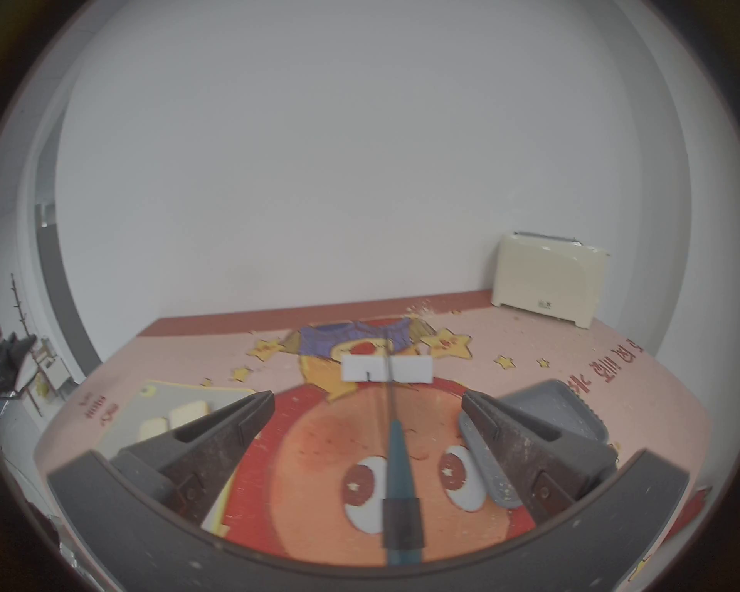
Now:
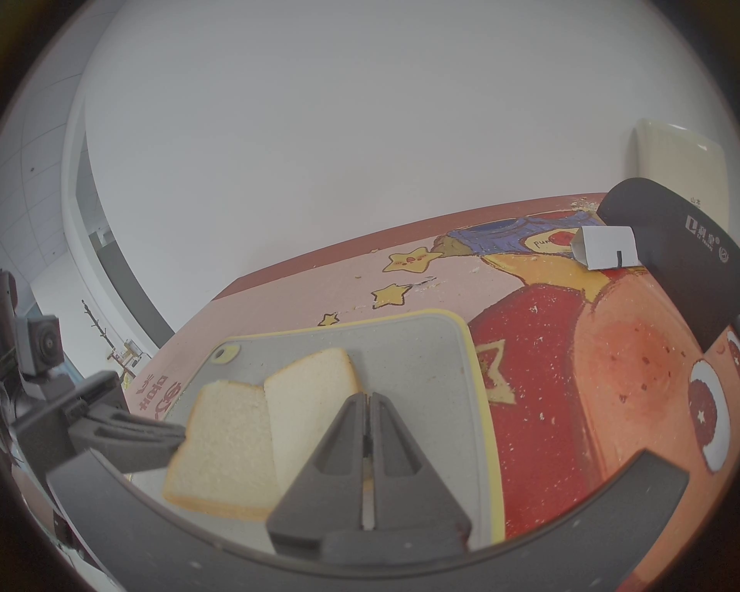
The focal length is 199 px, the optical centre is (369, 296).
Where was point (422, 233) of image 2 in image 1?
[289, 322]
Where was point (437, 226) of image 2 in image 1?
[302, 316]
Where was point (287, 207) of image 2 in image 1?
[203, 276]
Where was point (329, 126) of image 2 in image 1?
[239, 225]
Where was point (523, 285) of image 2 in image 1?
[303, 382]
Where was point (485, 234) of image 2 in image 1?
[318, 335]
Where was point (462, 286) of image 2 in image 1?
[274, 377]
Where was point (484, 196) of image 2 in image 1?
[345, 295]
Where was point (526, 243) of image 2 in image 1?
[333, 350]
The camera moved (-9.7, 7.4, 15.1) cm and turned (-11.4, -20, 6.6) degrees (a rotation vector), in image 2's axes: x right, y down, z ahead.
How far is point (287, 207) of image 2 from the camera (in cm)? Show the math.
Match in image 1: (203, 276)
Lens distortion: too large to triangulate
Depth ~ 36.2 cm
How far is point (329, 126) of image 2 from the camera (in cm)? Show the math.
Match in image 1: (239, 225)
Lens distortion: too large to triangulate
Depth ~ 26.6 cm
